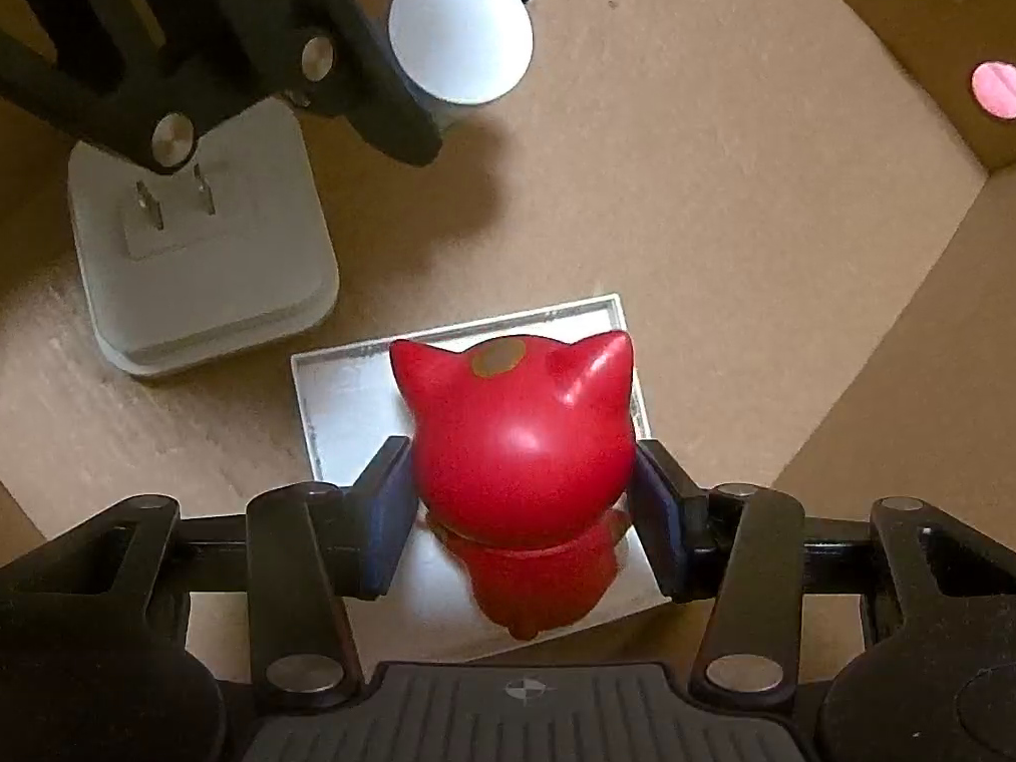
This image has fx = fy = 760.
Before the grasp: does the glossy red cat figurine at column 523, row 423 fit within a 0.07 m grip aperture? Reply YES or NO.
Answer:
YES
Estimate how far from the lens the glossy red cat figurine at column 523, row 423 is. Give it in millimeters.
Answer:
128
